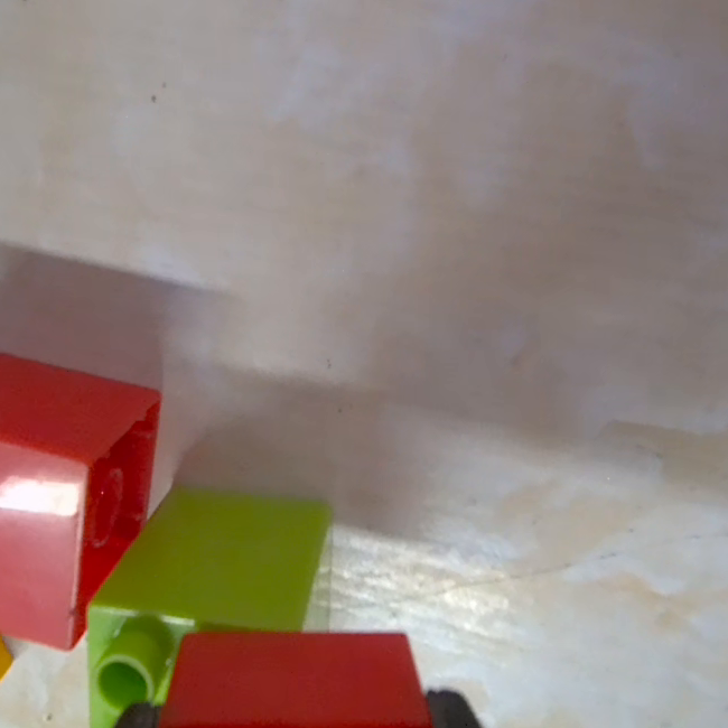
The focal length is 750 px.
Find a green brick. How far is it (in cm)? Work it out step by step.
Position in the image: (224, 557)
Endpoints: (88, 651), (324, 505)
Size in pixels = sqrt((324 - 88)^2 + (651 - 505)^2) = 278 px
Physical size: about 4.8 cm
Depth = focal length * physical size / size in pixels = 750 * 4.8 / 278 = 12.9 cm
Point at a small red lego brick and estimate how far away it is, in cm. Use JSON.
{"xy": [7, 449], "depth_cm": 11.6}
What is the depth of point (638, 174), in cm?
12.2
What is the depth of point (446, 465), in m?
0.137
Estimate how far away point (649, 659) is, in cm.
13.8
